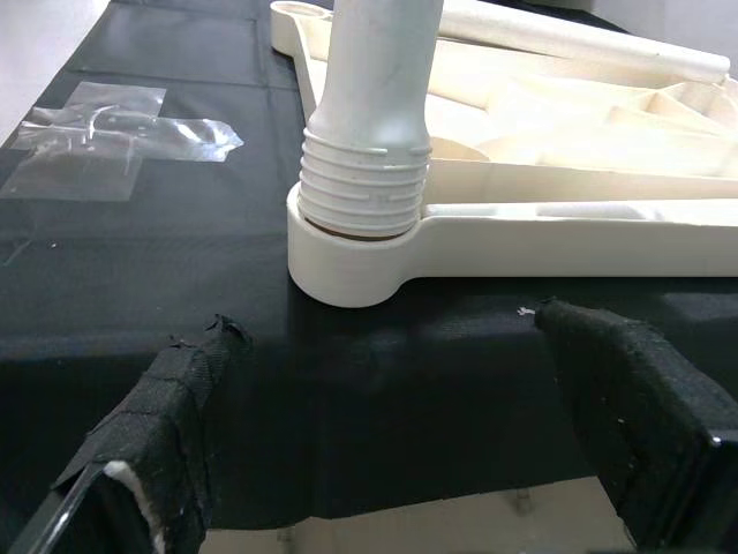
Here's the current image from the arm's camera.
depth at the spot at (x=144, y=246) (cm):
22.0
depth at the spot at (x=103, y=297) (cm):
19.3
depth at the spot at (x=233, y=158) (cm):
29.3
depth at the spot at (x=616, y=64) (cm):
46.6
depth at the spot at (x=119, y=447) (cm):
6.2
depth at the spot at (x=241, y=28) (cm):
49.2
